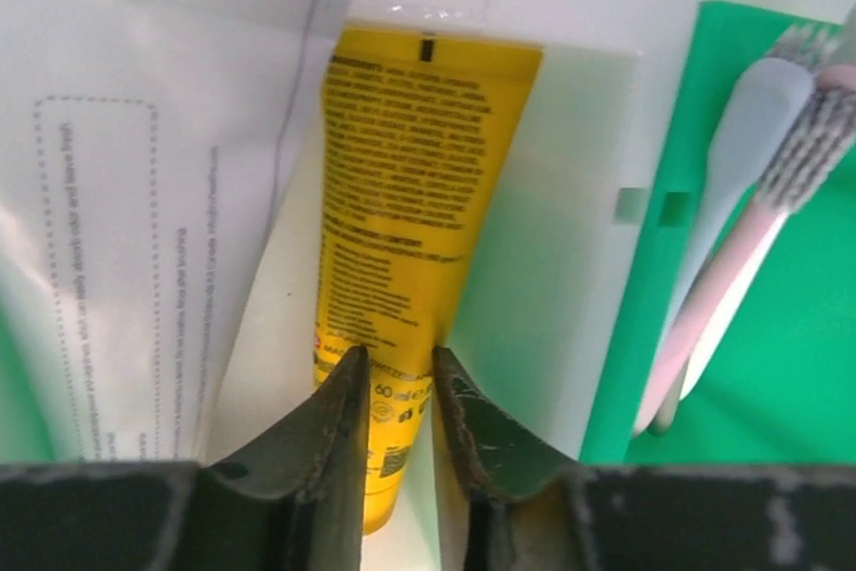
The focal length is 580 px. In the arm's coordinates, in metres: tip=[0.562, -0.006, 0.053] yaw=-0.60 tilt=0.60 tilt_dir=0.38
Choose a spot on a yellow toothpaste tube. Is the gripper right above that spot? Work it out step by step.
Yellow toothpaste tube: at (425, 92)
Spot straight below the gripper: (400, 358)
Offset right in the image: about -0.003 m
Offset up in the image: about 0.067 m
Image right, in the arm's axes = (cos(yaw), sin(yaw)) = (cos(-0.60), sin(-0.60)) = (0.825, -0.565)
Image up, in the arm's axes = (-sin(yaw), cos(yaw)) = (0.565, 0.825)
Move = offset right * image right + offset up * image up = -0.003 * (0.825, -0.565) + 0.067 * (0.565, 0.825) = (0.035, 0.057) m
Target = tip + move = (0.562, -0.006) + (0.035, 0.057) = (0.597, 0.051) m
Length of the move = sqrt(0.035^2 + 0.057^2) = 0.067 m
Lined up (within 0.02 m)? 0.067 >= 0.02, so no
